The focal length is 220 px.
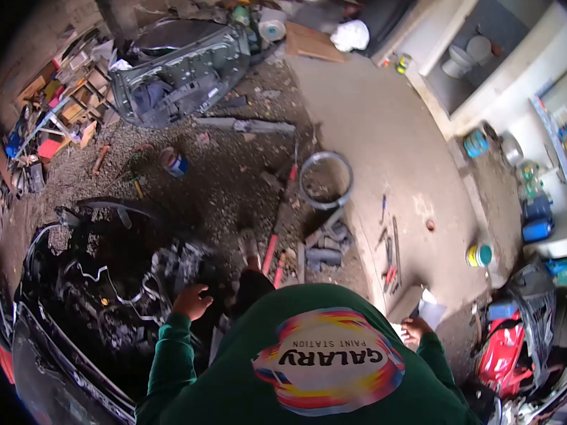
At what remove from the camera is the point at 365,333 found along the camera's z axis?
24.8 cm

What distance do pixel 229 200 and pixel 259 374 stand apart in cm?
140.2

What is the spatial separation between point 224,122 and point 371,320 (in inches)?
71.05

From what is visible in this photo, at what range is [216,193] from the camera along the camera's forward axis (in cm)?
151.7

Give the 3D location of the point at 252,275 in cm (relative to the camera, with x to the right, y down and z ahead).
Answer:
(-15.2, 30.5, 101.6)

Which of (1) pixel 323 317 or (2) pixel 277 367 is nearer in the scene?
(2) pixel 277 367

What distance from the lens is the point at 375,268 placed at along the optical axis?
1.329m

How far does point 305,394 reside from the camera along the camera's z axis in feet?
0.516

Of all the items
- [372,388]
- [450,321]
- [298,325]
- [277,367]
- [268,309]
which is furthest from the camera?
[450,321]

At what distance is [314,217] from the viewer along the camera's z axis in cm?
147.9

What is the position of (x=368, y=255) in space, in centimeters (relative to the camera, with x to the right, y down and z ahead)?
(56.3, 28.4, 134.6)

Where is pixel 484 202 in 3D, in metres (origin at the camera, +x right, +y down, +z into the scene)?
(1.759, -0.096, 1.304)

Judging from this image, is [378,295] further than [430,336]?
Yes

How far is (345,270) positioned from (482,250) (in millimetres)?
1149

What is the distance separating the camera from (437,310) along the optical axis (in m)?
1.058

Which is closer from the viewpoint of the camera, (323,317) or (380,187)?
(323,317)

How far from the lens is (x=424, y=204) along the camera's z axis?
1444 millimetres

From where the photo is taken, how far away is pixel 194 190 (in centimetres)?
154.9

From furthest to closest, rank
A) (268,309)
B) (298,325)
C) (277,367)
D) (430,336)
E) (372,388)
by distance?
(430,336) → (268,309) → (298,325) → (277,367) → (372,388)

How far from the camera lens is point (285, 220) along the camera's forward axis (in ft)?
4.868

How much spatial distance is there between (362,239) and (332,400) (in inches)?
51.94

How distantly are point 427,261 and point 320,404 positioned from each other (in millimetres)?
1576

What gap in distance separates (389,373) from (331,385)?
0.231 ft
